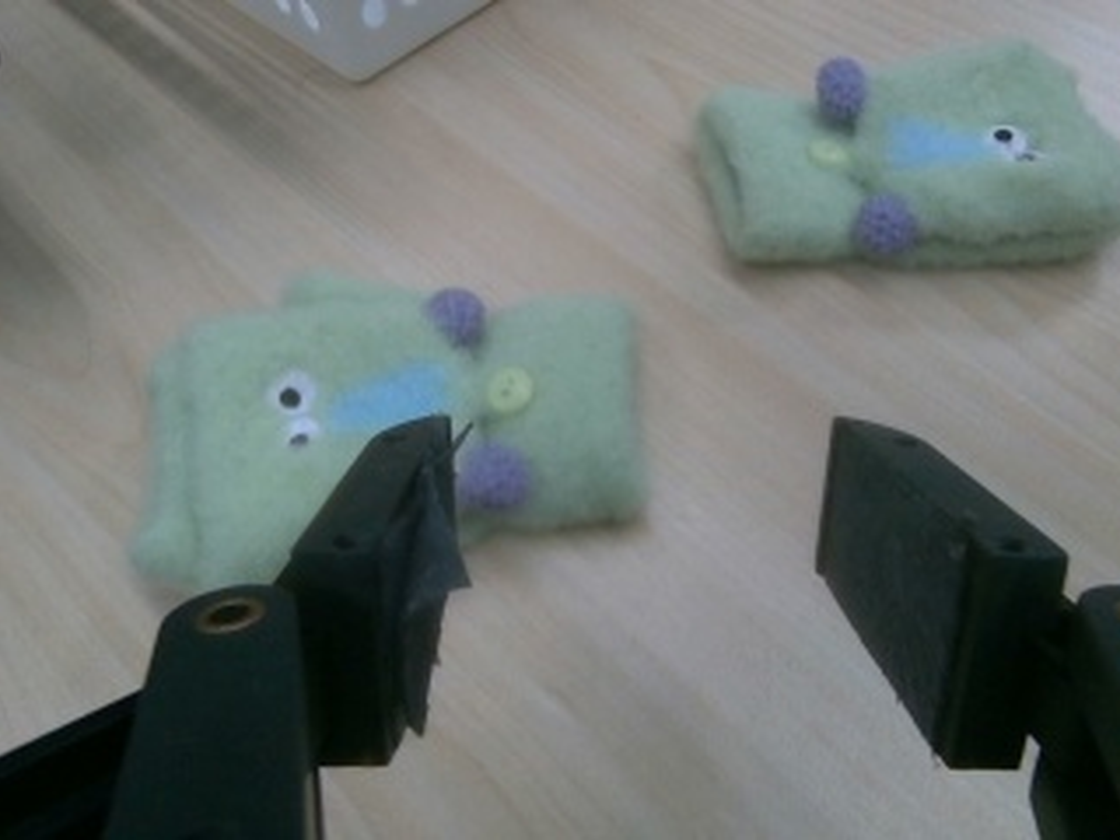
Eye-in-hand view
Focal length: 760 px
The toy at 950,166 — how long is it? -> Approx. 4.3in
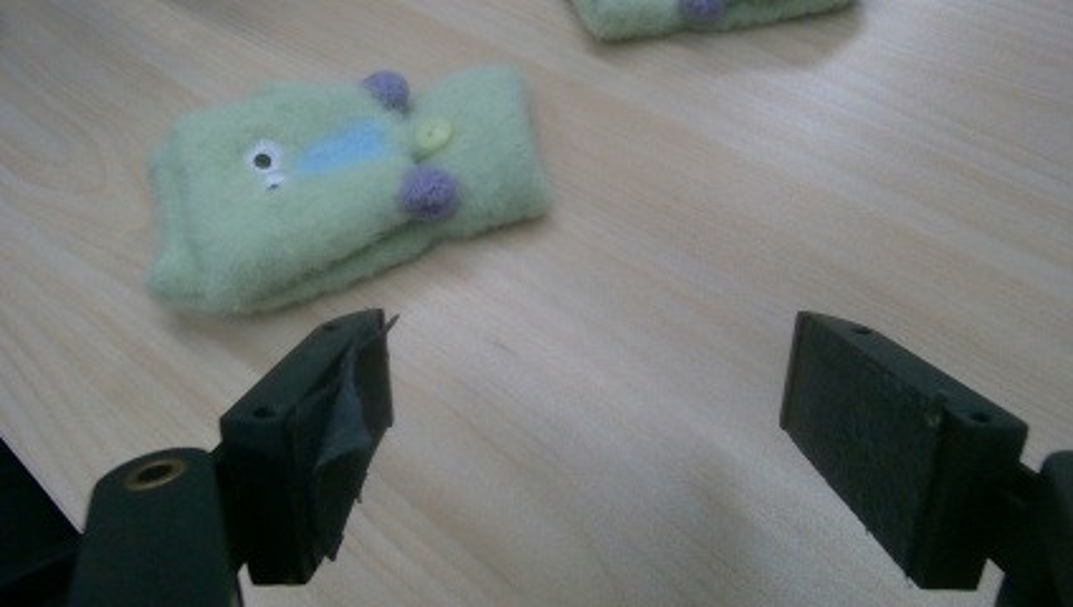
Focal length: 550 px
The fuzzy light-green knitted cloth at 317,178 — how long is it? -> Approx. 4.4in
